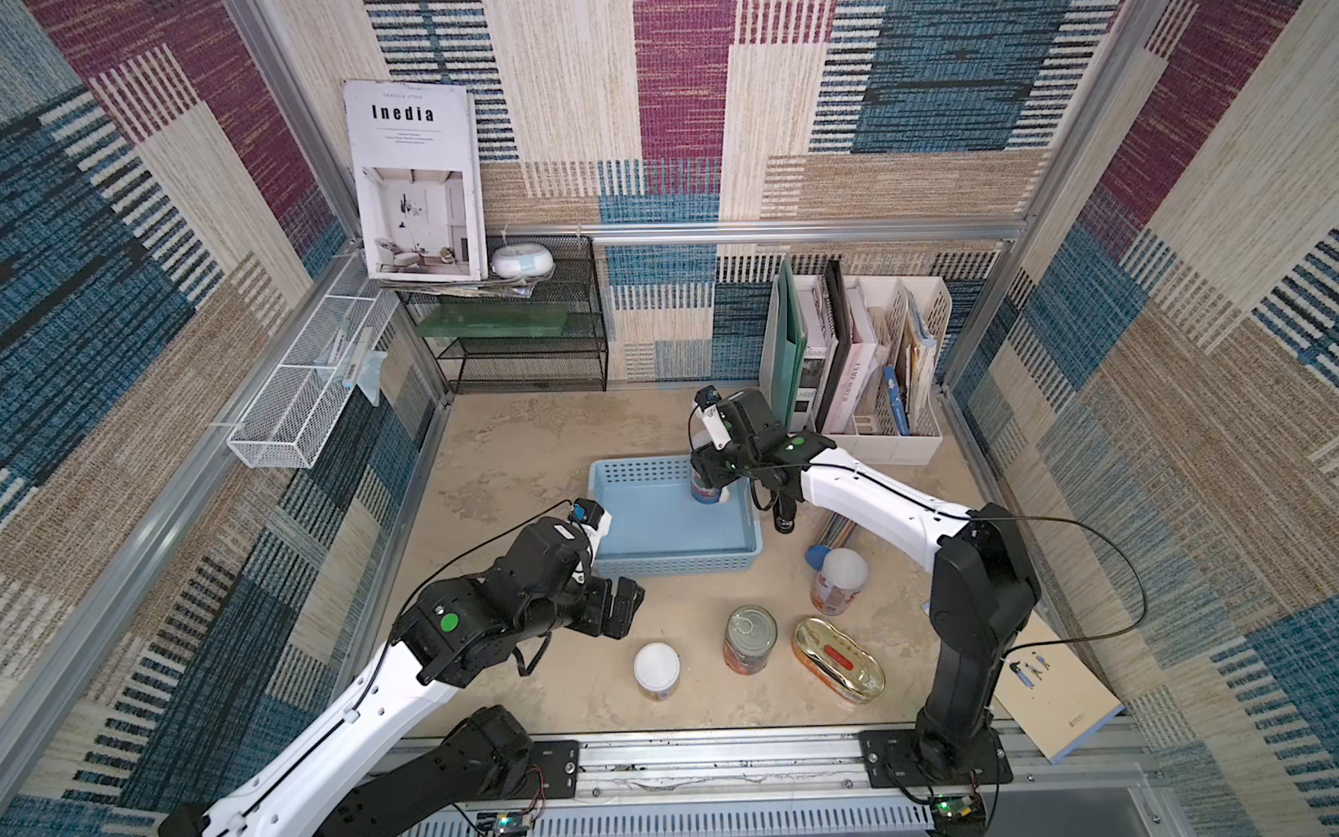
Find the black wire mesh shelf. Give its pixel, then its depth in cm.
(574, 360), 121.4 cm
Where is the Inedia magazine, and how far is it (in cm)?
(420, 169), 78.3 cm
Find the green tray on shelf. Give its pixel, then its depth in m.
(519, 320), 1.036 m
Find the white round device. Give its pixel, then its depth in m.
(517, 259), 0.870 m
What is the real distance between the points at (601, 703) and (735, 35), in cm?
99.1
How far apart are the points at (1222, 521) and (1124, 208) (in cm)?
45.4
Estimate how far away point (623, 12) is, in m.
0.713
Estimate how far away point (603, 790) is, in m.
0.740
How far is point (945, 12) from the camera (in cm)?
72.6
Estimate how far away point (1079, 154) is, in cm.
84.9
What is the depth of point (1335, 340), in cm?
53.0
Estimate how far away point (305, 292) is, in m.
0.821
